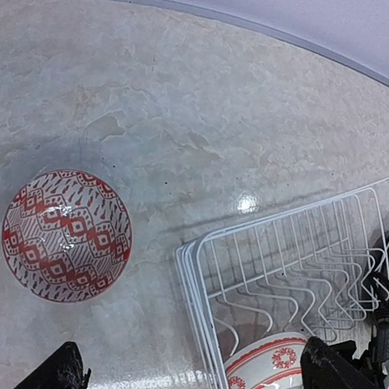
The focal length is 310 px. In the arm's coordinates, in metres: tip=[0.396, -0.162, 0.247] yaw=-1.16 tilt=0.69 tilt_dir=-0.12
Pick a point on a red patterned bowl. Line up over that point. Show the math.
Red patterned bowl: pixel (67, 234)
Where the gripper would land: (112, 288)
Error right in the picture ≈ -0.040 m
Error up in the picture ≈ 0.049 m
Picture right, in the arm's axes = (cos(yaw), sin(yaw)) = (cos(-1.16), sin(-1.16)) = (0.399, -0.917)
Picture up, in the arm's axes = (-sin(yaw), cos(yaw)) = (0.917, 0.399)
Move = error right × picture right + error up × picture up = -0.040 × (0.399, -0.917) + 0.049 × (0.917, 0.399) = (0.029, 0.056) m
Target = tip + move = (0.396, -0.162) + (0.029, 0.056) = (0.425, -0.106) m
Distance to move = √(0.029² + 0.056²) = 0.063 m
Already lined up (within 0.02 m)? 0.063 ≥ 0.02, so no
